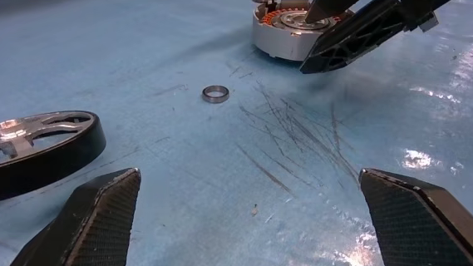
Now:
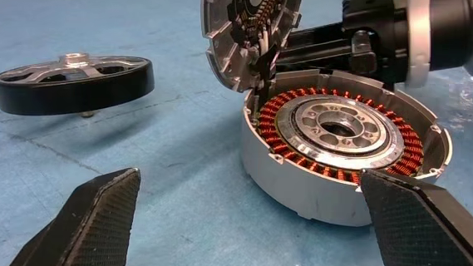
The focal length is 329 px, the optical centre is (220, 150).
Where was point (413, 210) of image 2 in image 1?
on the gripper
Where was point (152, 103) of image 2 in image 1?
[108, 161]
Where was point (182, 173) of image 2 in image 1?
[137, 251]
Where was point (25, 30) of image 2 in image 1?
out of view
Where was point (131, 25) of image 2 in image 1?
[90, 64]
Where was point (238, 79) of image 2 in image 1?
moved
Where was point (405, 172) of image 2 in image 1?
hidden
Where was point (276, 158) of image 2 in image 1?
moved
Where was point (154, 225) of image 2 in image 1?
out of view
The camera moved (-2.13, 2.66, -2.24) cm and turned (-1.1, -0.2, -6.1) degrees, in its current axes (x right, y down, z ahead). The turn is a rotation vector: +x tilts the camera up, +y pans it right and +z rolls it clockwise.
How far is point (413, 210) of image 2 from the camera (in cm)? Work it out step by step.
In image 1: it moves with the camera, so can't triangulate
Estimated depth ≈ 7.6 cm
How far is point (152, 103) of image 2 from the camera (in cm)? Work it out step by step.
In image 1: (108, 161)
Lens distortion: small
Without the rotation = (108, 161) rotated by (1.1, 0.2, 6.1) degrees = (109, 143)
Parallax in x = 109 - 152 = -43 px
Pixels from centre = 109 - 220 = -111 px
Depth = (focal length · move right - pixels from centre · move ahead) / parallax = (329 · (-2.13) - (-111) · (-2.24)) / (-43) = (-700.77 - 248.64) / (-43) = -949.41 / (-43) = 22.1 cm
